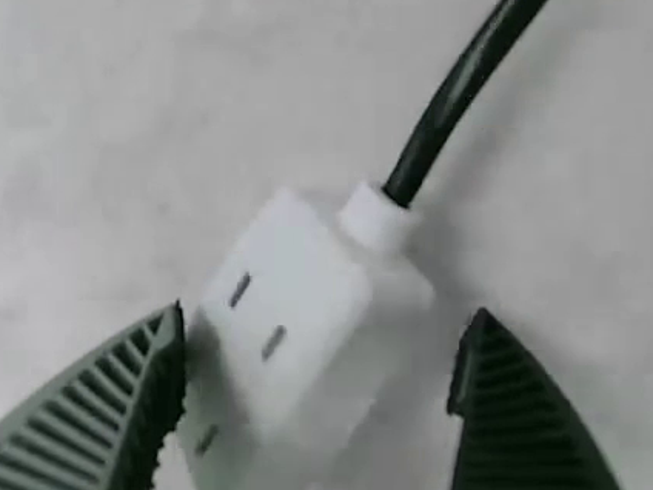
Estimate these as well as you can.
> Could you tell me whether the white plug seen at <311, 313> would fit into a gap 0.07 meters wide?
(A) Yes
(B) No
(A)
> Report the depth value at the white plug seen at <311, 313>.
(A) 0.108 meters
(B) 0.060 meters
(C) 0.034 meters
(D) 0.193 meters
(A)
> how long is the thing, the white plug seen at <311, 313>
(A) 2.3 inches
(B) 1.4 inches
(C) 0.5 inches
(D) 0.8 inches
(A)
